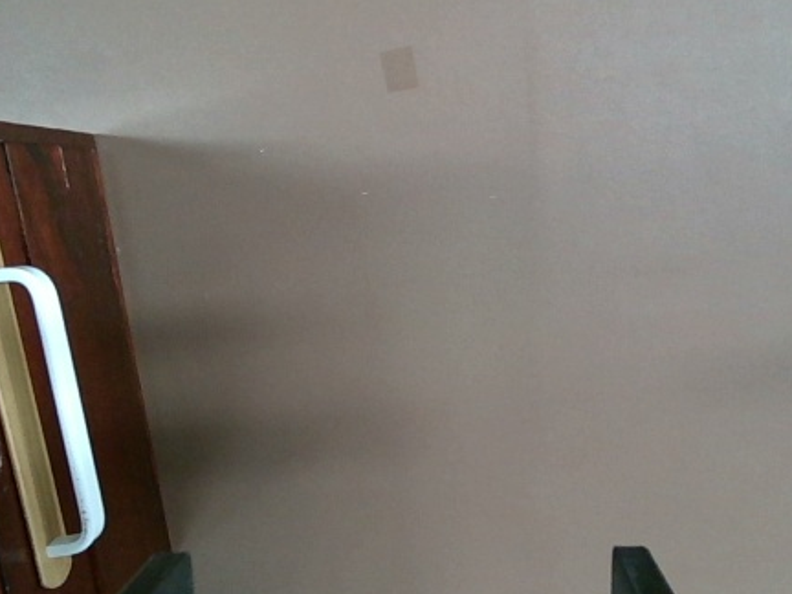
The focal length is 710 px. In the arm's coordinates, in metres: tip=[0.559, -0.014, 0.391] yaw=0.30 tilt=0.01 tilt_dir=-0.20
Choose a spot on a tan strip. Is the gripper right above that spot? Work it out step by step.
Tan strip: at (17, 411)
Spot straight below the gripper: (426, 281)
Gap right in the image ≈ -0.225 m
Gap up in the image ≈ -0.045 m
Image right, in the arm's axes = (cos(yaw), sin(yaw)) = (cos(0.30), sin(0.30)) = (0.955, 0.296)
Image up, in the arm's axes = (-sin(yaw), cos(yaw)) = (-0.296, 0.955)
Move = gap right × image right + gap up × image up = -0.225 × (0.955, 0.296) + (-0.045) × (-0.296, 0.955) = (-0.202, -0.110) m
Target = tip + move = (0.559, -0.014) + (-0.202, -0.110) = (0.357, -0.124) m
Length of the move = √((-0.202)² + (-0.110)²) = 0.230 m
Lined up (within 0.02 m)? 0.230 ≥ 0.02, so no
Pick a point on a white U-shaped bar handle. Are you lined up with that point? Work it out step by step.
White U-shaped bar handle: at (70, 417)
Spot straight below the gripper: (426, 281)
Gap right in the image ≈ -0.200 m
Gap up in the image ≈ -0.052 m
Image right, in the arm's axes = (cos(yaw), sin(yaw)) = (cos(0.30), sin(0.30)) = (0.955, 0.296)
Image up, in the arm's axes = (-sin(yaw), cos(yaw)) = (-0.296, 0.955)
Move = gap right × image right + gap up × image up = -0.200 × (0.955, 0.296) + (-0.052) × (-0.296, 0.955) = (-0.176, -0.109) m
Target = tip + move = (0.559, -0.014) + (-0.176, -0.109) = (0.383, -0.123) m
Length of the move = √((-0.176)² + (-0.109)²) = 0.207 m
Lined up (within 0.02 m)? 0.207 ≥ 0.02, so no
